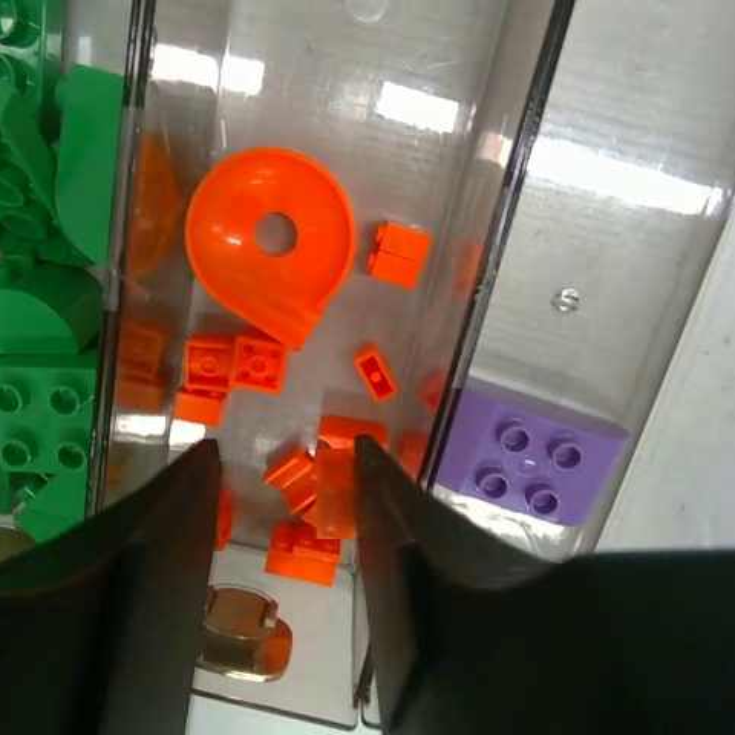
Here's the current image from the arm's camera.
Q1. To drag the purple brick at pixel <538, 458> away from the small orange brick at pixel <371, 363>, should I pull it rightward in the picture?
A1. yes

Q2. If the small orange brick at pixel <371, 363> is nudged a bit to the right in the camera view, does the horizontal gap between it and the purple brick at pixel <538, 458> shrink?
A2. yes

